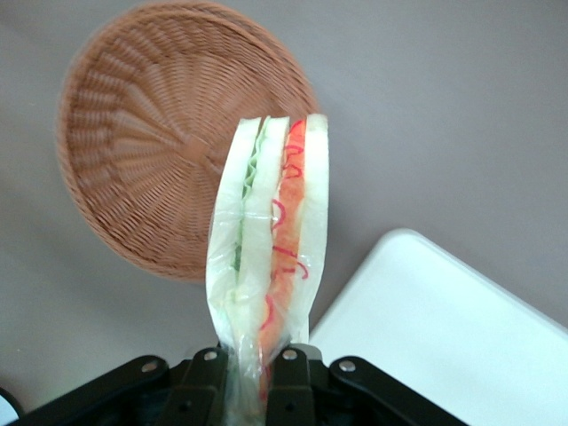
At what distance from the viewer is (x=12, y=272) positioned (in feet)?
1.574

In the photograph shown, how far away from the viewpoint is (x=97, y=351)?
0.496m

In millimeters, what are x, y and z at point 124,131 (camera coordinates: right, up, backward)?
(-193, 102, -408)

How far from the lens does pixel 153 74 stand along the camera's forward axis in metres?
0.392

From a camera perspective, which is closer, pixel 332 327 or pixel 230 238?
pixel 230 238

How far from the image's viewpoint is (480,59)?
1.211 ft

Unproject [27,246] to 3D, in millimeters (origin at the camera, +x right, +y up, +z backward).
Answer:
(-356, -39, -469)

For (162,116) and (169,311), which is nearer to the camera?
(162,116)

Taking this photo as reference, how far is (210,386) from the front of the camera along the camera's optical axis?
0.314ft

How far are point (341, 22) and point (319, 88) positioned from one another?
72mm

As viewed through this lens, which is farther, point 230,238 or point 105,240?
point 105,240

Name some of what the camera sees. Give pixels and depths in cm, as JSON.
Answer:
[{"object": "sandwich", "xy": [271, 240], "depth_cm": 14.0}, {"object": "basket", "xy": [151, 151], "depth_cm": 41.0}]

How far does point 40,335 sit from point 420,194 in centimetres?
56.1

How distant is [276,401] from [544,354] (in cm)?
49.3

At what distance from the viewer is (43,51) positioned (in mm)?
410

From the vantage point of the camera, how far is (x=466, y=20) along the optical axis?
0.363 metres

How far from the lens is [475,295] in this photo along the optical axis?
1.392 feet

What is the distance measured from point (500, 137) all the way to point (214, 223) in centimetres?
37.2
